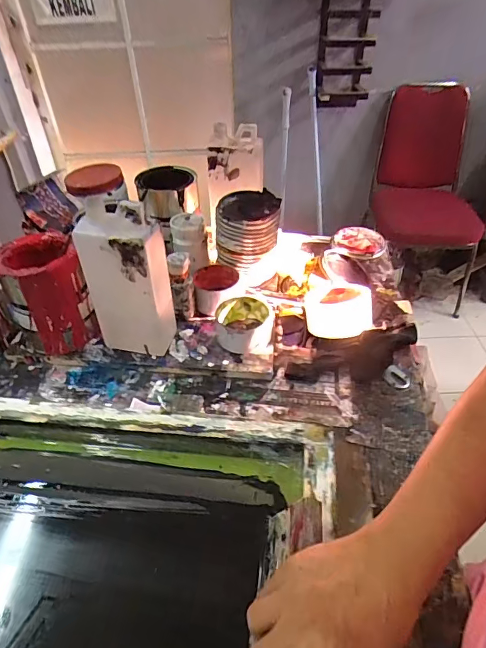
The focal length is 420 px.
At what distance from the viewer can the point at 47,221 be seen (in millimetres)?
643

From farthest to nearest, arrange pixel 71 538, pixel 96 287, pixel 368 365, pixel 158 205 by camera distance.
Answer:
pixel 158 205, pixel 368 365, pixel 96 287, pixel 71 538

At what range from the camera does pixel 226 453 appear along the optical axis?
501 millimetres

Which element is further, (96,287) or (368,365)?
(368,365)

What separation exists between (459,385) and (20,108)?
217.4cm

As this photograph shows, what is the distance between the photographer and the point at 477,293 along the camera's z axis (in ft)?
6.467

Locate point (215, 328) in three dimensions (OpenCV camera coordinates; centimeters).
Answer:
(-4.2, 0.7, 65.3)

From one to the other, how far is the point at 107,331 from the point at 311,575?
1.373 ft

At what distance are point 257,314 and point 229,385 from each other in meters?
0.129

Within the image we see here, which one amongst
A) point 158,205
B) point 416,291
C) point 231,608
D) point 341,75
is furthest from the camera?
point 416,291

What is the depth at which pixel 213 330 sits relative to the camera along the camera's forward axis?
0.653m

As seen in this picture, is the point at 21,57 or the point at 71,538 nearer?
the point at 71,538

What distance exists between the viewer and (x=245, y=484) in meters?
0.477

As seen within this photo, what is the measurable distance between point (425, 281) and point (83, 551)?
6.246 feet

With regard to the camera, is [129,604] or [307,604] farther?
[129,604]

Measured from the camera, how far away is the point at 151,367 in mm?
606

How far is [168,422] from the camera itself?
494 mm

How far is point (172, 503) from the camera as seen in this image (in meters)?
0.464

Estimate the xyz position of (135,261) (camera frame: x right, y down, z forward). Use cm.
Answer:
(-13.0, -7.5, 50.5)

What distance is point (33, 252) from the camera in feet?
1.945

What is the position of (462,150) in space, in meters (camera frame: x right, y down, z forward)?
(1.190, -0.939, 2.278)

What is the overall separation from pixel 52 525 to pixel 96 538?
51mm

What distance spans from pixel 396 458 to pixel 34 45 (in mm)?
2015
